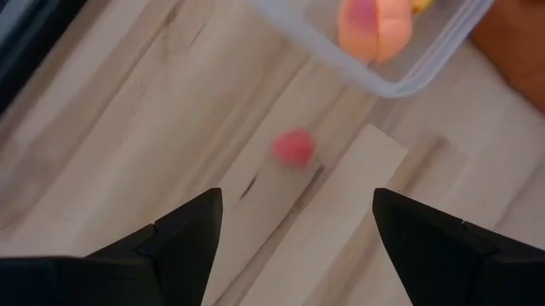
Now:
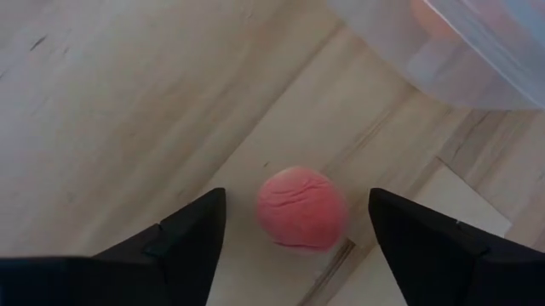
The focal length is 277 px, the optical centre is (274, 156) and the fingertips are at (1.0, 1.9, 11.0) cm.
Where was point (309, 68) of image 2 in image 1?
[295, 81]
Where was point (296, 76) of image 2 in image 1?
[289, 86]
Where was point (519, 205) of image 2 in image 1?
[412, 139]
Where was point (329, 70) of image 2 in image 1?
[304, 81]
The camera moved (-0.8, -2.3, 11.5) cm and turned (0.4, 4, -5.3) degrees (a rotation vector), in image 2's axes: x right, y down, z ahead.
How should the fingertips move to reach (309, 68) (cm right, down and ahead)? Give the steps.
In image 1: (295, 81)
Lens distortion: small
Without the rotation = (295, 81) rotated by (-0.4, -4, 5.3) degrees = (282, 85)
Disparity in x = 282 - 309 = -27 px
Pixels from centre = 282 - 274 = 8 px
Depth = (focal length × move right - pixels from centre × move ahead) / disparity = (277 × (-0.8) - 8 × 11.5) / (-27) = (-221.6 - 92) / (-27) = -313.6 / (-27) = 11.6 cm
Right of the camera = (x - centre x) × depth / focal length = (309 - 274) × 11.6 / 277 = 1.5 cm
Down from the camera = (y - centre y) × depth / focal length = (68 - 156) × 11.6 / 277 = -3.7 cm
Offset = (right, down, depth) - fingertips = (1.5, -3.7, 11.6) - (1.0, 1.9, 11.0) = (0.5, -5.6, 0.6) cm
Would the fingertips close on that exact spot? no
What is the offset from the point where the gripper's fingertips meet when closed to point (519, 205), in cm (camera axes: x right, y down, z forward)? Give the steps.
In image 1: (412, 139)
Lens distortion: small
Without the rotation = (412, 139) rotated by (-0.4, -4, 5.3) degrees = (389, 153)
Disparity in x = 389 - 519 = -130 px
Pixels from centre = 389 - 274 = 115 px
Depth = (focal length × move right - pixels from centre × move ahead) / disparity = (277 × (-0.8) - 115 × 11.5) / (-130) = (-221.6 - 1322.5) / (-130) = -1544.1 / (-130) = 11.9 cm
Right of the camera ≈ 10.7 cm
Down from the camera ≈ 2.1 cm
Offset = (right, down, depth) - fingertips = (10.7, 2.1, 11.9) - (1.0, 1.9, 11.0) = (9.7, 0.2, 0.9) cm
Would the fingertips close on that exact spot? no
